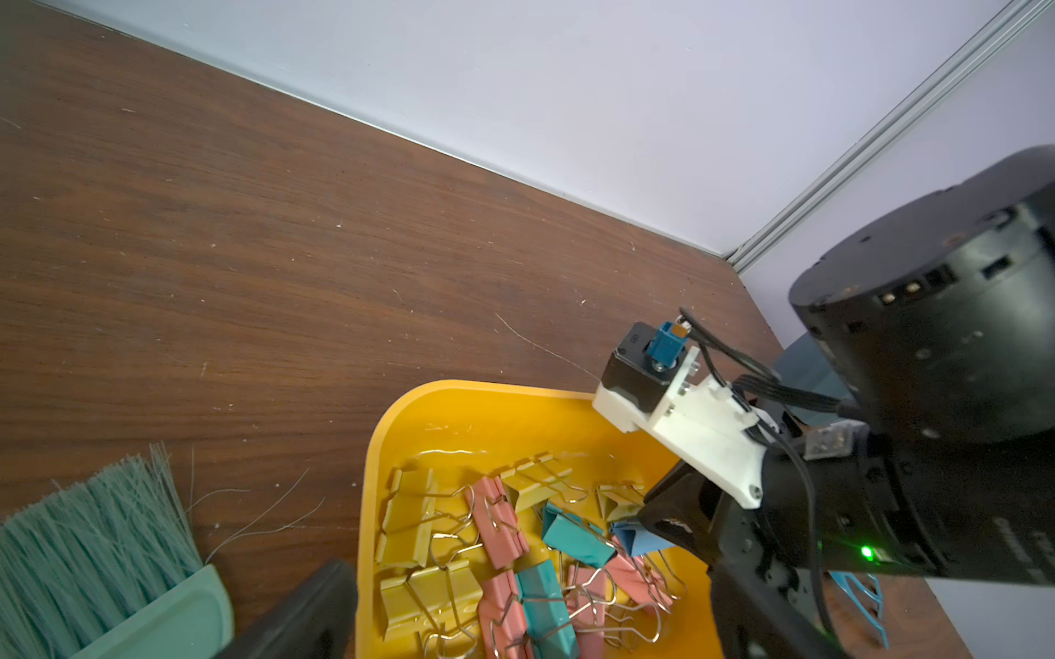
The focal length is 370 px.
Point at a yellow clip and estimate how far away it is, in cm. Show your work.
Position in the image: (404, 539)
Edge pixels: (385, 513), (432, 521)
Size in pixels = sqrt((432 - 385)**2 + (521 - 513)**2) = 48 px
Physical size ~ 2.9 cm
Distance = focal length * physical size / size in pixels = 370 * 2.9 / 48 = 22.4 cm
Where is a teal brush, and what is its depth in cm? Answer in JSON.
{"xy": [107, 586], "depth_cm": 16.2}
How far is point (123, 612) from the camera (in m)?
0.160
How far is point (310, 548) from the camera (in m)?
0.202
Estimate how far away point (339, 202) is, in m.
0.344
